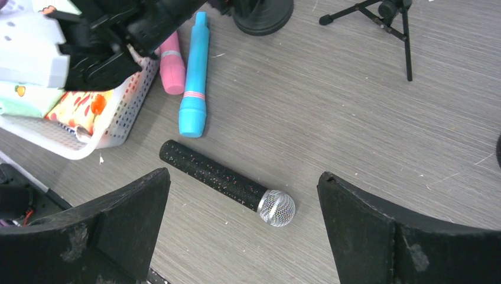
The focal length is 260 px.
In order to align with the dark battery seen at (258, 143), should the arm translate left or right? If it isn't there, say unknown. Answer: unknown
Give a pixel on a black microphone, and its distance along the optical axis in m. If it isn't there, say unknown. Answer: (218, 178), 0.38m
Any blue microphone in view? Answer: Yes
